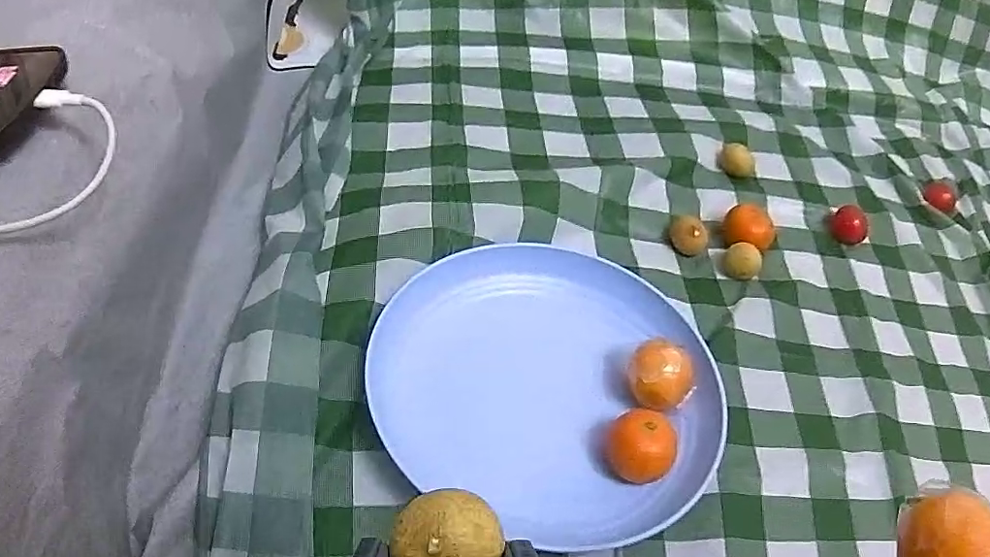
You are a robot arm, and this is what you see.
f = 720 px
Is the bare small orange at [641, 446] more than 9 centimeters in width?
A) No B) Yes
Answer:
A
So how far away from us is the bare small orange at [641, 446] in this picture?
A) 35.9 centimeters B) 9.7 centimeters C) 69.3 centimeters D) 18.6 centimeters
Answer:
A
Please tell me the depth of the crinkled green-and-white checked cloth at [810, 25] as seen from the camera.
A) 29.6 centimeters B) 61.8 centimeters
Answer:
B
